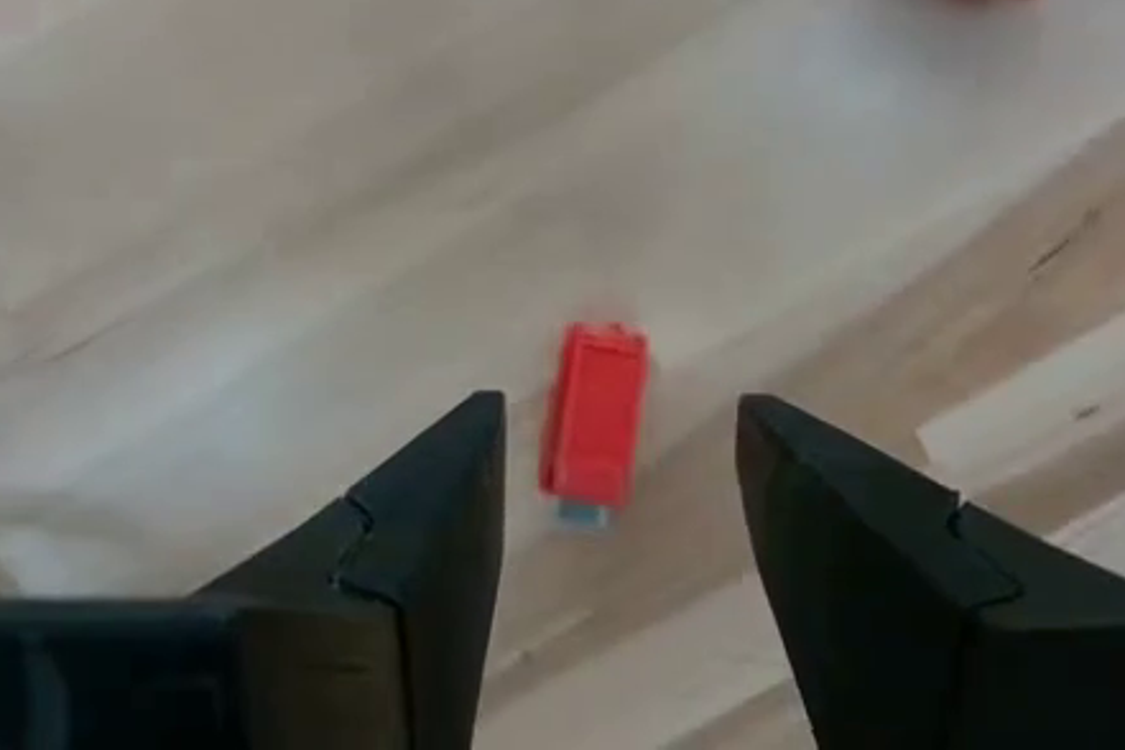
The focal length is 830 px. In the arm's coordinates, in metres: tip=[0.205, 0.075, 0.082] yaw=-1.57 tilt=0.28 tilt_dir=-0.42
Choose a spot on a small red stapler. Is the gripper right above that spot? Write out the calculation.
Small red stapler: pixel (593, 419)
Going straight down, the gripper lands at: (549, 349)
Error right in the image ≈ 0.008 m
Error up in the image ≈ -0.013 m
Image right, in the arm's axes = (cos(yaw), sin(yaw)) = (cos(-1.57), sin(-1.57)) = (0.001, -1.000)
Image up, in the arm's axes = (-sin(yaw), cos(yaw)) = (1.000, 0.001)
Move = error right × image right + error up × image up = 0.008 × (0.001, -1.000) + (-0.013) × (1.000, 0.001) = (-0.013, -0.008) m
Goal = tip + move = (0.205, 0.075) + (-0.013, -0.008) = (0.192, 0.067) m
Distance to move = √((-0.013)² + (-0.008)²) = 0.015 m
Lined up (within 0.02 m)? 0.015 < 0.02, so yes
